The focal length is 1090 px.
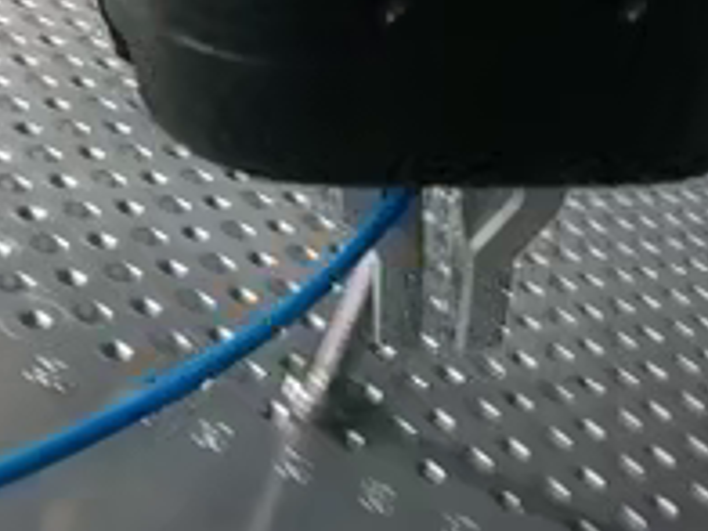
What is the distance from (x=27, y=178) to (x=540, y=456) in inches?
6.20

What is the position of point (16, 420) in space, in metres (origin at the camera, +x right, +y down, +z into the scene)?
(-0.071, 0.032, 0.230)

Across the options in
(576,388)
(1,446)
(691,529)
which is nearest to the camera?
(1,446)

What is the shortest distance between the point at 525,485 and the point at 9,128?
0.591 ft

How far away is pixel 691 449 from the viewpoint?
0.30 metres

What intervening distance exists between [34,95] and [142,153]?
4.0 cm

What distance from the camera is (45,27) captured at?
0.38m

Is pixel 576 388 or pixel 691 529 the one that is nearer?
pixel 691 529

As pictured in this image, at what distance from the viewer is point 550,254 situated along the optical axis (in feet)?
1.20

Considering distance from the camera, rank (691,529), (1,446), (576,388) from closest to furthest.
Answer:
1. (1,446)
2. (691,529)
3. (576,388)

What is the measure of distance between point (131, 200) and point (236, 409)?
0.09 metres

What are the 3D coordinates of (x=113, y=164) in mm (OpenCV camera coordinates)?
(-71, -30, 325)

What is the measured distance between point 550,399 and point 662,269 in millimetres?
104

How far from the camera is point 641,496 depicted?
27.6 cm

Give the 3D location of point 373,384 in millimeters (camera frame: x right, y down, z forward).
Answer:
(5, 30, 278)

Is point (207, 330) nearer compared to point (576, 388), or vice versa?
point (207, 330)

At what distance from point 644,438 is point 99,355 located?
14.7 centimetres

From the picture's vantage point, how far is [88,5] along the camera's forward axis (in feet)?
1.35

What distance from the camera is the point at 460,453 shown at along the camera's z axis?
26.9cm

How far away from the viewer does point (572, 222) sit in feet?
1.29

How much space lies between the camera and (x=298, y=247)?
32.1 cm

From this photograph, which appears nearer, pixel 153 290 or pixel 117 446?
pixel 117 446

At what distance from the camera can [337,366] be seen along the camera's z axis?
0.26m
